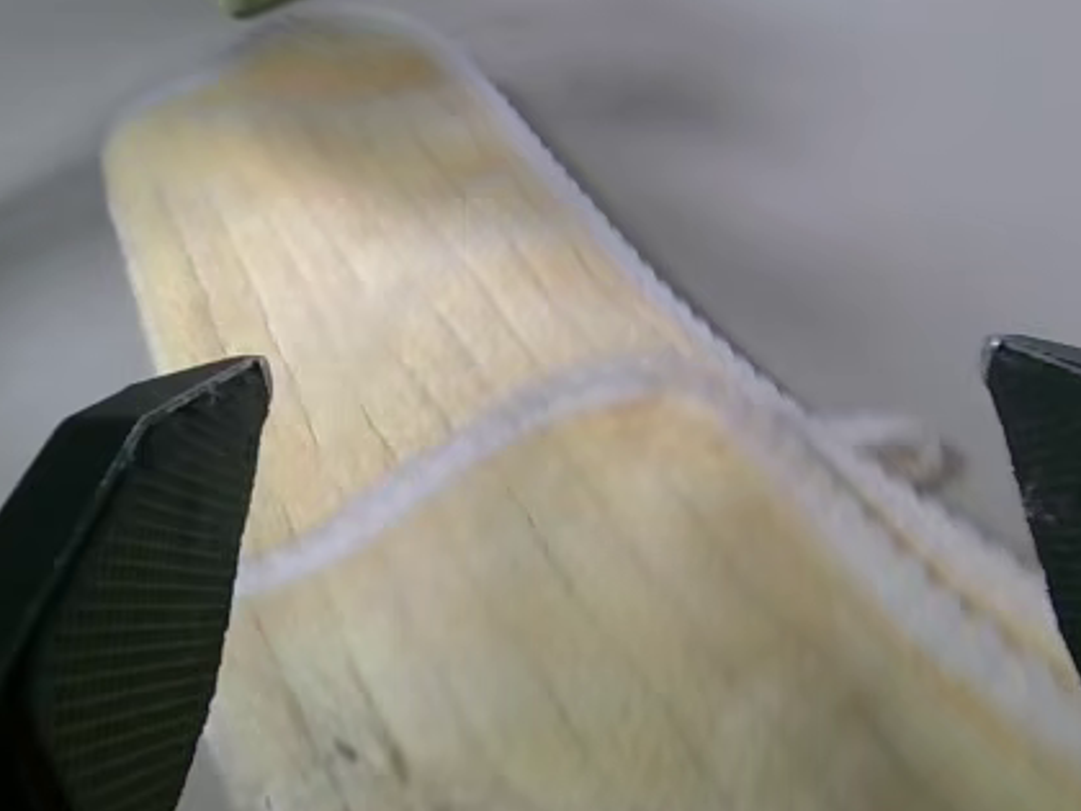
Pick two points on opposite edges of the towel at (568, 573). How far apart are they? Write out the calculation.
Actual size: about 14.1 cm
Edge pixels: (213, 756), (868, 419)
Apparent size = sqrt((868 - 213)^2 + (756 - 419)^2) = 737 px
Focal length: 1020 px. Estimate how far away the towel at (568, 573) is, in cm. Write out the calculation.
Distance = focal length * actual size / apparent size = 1020 * 14.1 / 737 = 19.5 cm
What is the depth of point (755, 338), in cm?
22.8
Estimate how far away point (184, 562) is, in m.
0.08
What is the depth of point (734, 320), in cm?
23.4
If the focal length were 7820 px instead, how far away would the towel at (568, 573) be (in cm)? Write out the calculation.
Distance = focal length * actual size / apparent size = 7820 * 14.1 / 737 = 149.6 cm
